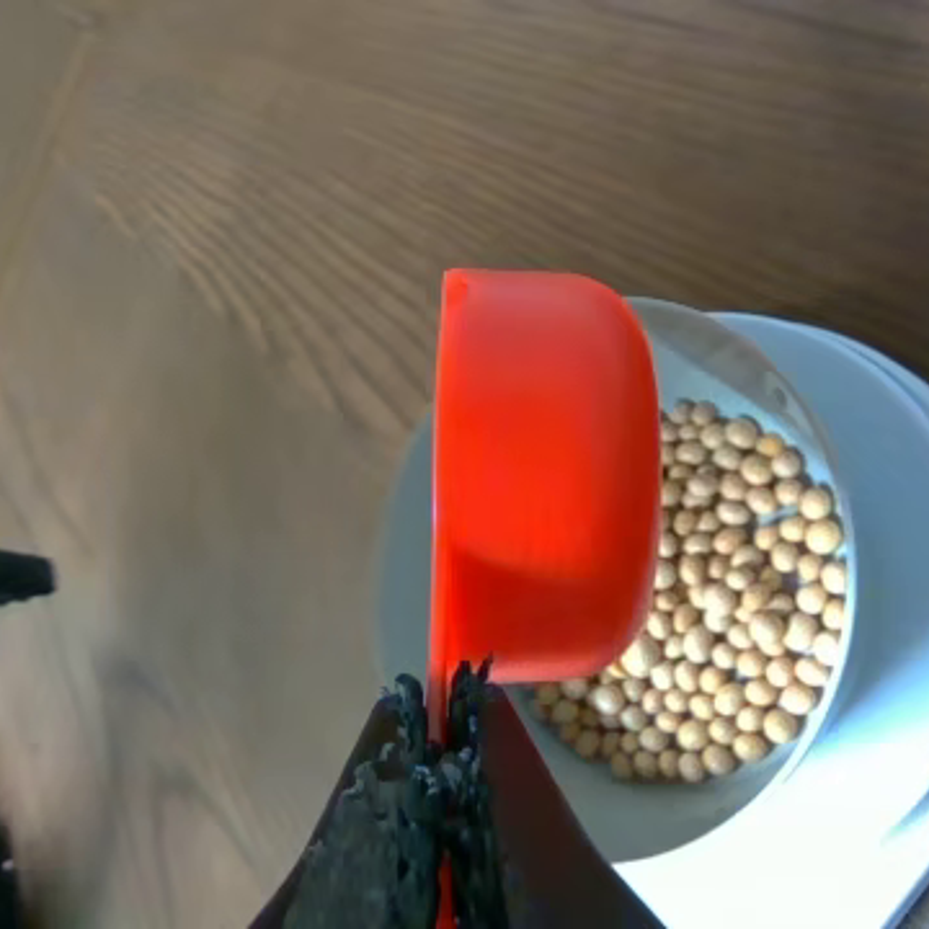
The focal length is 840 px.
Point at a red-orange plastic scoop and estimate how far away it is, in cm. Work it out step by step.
Pixel: (548, 429)
Opposite edges: (542, 679), (550, 274)
Size in pixels = sqrt((550 - 542)**2 + (679 - 274)**2) = 405 px
Physical size ~ 5.6 cm
Distance = focal length * physical size / size in pixels = 840 * 5.6 / 405 = 11.6 cm
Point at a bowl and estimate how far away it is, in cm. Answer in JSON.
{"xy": [646, 821], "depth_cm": 17.5}
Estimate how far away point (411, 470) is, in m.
0.22
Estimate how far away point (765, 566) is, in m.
0.19
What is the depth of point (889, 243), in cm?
22.6
